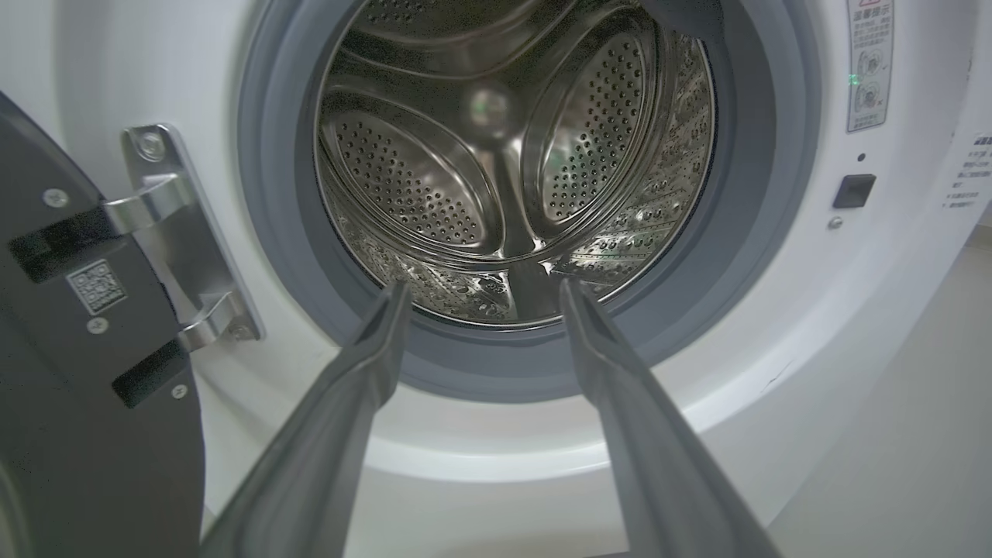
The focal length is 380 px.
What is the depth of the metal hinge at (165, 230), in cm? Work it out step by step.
Physical size ~ 12.2 cm
Edge pixels: (124, 133), (213, 341)
Size in pixels = sqrt((213 - 124)**2 + (341 - 133)**2) = 226 px
Distance = focal length * physical size / size in pixels = 380 * 12.2 / 226 = 20.5 cm
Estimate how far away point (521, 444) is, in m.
0.355
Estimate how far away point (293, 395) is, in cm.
29.8
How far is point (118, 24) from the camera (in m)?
0.167
